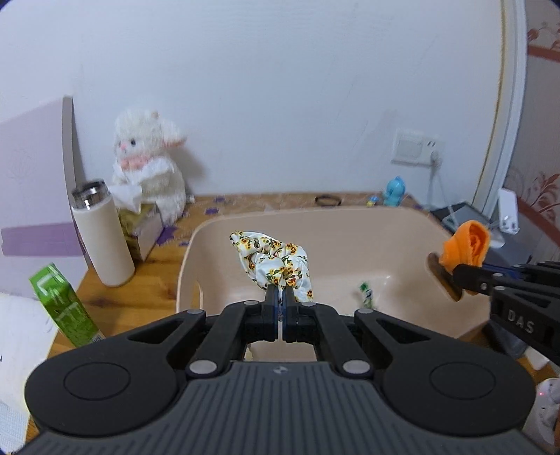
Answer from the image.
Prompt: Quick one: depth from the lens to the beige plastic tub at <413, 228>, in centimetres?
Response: Around 32.6 centimetres.

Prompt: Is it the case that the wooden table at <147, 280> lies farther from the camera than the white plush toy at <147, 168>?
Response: No

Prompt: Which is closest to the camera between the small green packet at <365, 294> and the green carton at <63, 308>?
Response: Closer: the green carton

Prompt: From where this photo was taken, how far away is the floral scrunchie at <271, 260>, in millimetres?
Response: It's roughly 167 millimetres from the lens.

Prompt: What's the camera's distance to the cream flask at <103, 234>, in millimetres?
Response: 292 millimetres or so.

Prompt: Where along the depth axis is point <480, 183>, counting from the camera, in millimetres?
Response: It's roughly 692 millimetres from the lens.

